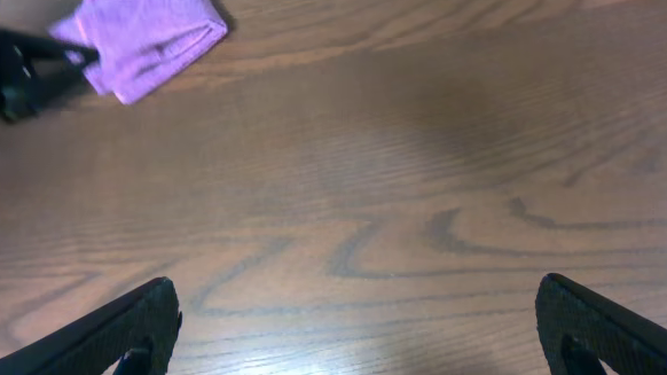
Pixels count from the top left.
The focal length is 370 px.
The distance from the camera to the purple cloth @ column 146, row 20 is 38.9 cm.
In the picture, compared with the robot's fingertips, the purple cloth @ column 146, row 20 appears higher.
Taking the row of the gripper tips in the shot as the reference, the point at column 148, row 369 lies below it.
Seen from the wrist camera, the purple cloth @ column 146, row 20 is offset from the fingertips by 21.8 cm to the left.
